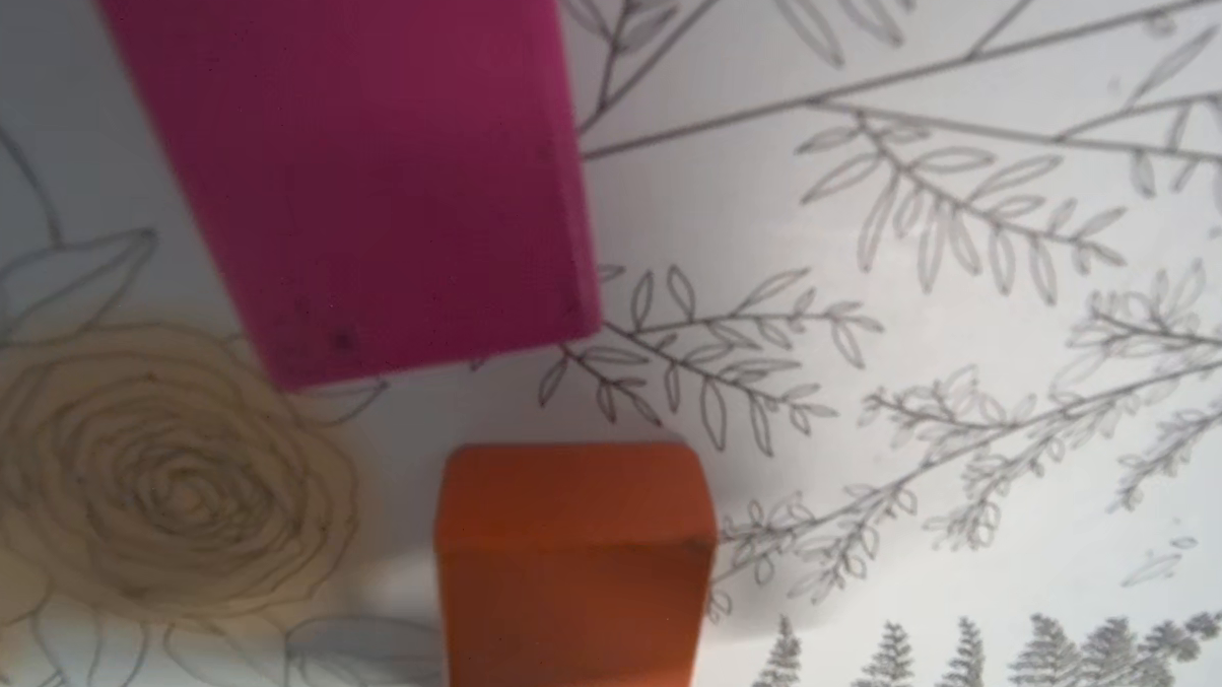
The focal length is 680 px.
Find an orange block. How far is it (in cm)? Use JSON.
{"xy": [574, 647], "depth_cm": 8.1}
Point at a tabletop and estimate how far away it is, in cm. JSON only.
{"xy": [1121, 481], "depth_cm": 9.7}
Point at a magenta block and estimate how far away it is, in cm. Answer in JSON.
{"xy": [321, 57], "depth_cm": 4.7}
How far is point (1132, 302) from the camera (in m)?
0.081
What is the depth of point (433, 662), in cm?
9.8
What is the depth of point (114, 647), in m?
0.090
